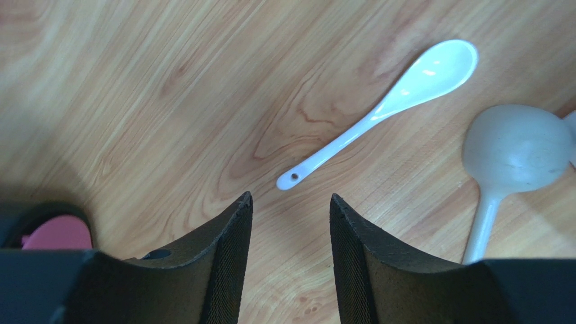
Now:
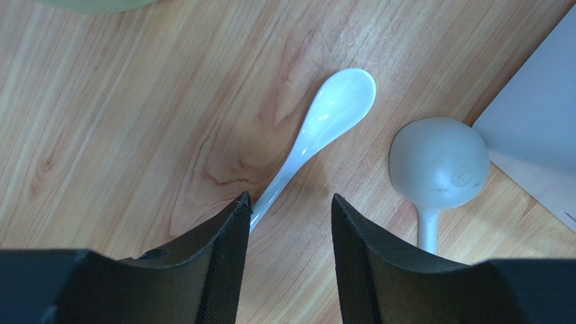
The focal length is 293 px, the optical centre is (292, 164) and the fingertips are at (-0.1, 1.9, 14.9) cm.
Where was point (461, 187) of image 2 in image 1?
[536, 169]
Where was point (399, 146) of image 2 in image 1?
[481, 123]
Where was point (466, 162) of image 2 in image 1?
[548, 145]
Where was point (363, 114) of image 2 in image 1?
[453, 87]
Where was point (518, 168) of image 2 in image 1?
out of view
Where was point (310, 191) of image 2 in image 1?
[385, 147]
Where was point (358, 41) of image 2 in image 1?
[468, 17]
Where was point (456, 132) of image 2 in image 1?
[543, 118]
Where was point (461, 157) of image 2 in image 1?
[544, 140]
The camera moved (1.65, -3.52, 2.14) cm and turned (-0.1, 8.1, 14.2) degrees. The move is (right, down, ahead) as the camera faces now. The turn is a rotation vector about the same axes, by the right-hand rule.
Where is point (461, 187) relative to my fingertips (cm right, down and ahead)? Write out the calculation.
Same point in image 1: (536, 169)
Lens distortion: small
With the camera's turn undone = (536, 169) rotated by (0.1, -8.1, -14.2) degrees = (468, 119)
Parallax in y = 119 - 187 = -68 px
Pixels from centre = 119 - 164 = -45 px
Depth = (focal length × move down - pixels from centre × move ahead) / parallax = (293 × (-3.52) - (-45) × 2.14) / (-68) = (-1031.36 - (-96.3)) / (-68) = -935.06 / (-68) = 13.8 cm
Right of the camera = (x - centre x) × depth / focal length = (461 - 292) × 13.8 / 293 = 8.0 cm
Down from the camera = (y - centre y) × depth / focal length = (187 - 164) × 13.8 / 293 = 1.1 cm
From the fingertips = (right, down, depth) - fingertips = (8.0, 1.1, 13.8) - (-0.1, 1.9, 14.9) = (8.1, -0.8, -1.1) cm
Would the fingertips close on that exact spot? no
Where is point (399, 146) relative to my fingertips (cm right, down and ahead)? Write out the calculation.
Same point in image 1: (481, 123)
Lens distortion: small
With the camera's turn undone = (481, 123) rotated by (0.1, -8.1, -14.2) degrees = (413, 88)
Parallax in y = 88 - 146 = -58 px
Pixels from centre = 88 - 164 = -76 px
Depth = (focal length × move down - pixels from centre × move ahead) / parallax = (293 × (-3.52) - (-76) × 2.14) / (-58) = (-1031.36 - (-162.64)) / (-58) = -868.72 / (-58) = 15.0 cm
Right of the camera = (x - centre x) × depth / focal length = (399 - 292) × 15.0 / 293 = 5.5 cm
Down from the camera = (y - centre y) × depth / focal length = (146 - 164) × 15.0 / 293 = -0.9 cm
From the fingertips = (right, down, depth) - fingertips = (5.5, -0.9, 15.0) - (-0.1, 1.9, 14.9) = (5.6, -2.8, 0.1) cm
Would the fingertips close on that exact spot? no
